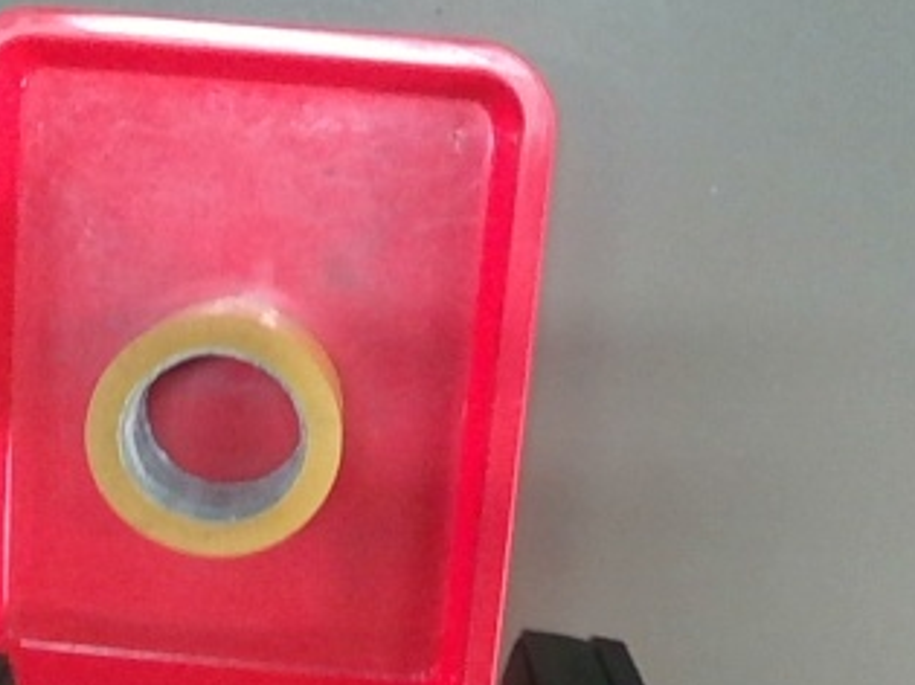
Query: Do you know how wide the tape @ (196, 512) is? Use centimeters. Just the number.
Result: 11.2
Query: Any idea how far the red tray @ (149, 169) is from the tape @ (196, 512)? Use centimeters. Just the number.
Result: 15.8
Query: Distance of the red tray from the lens? Use centimeters. Just the number.
Result: 52.0
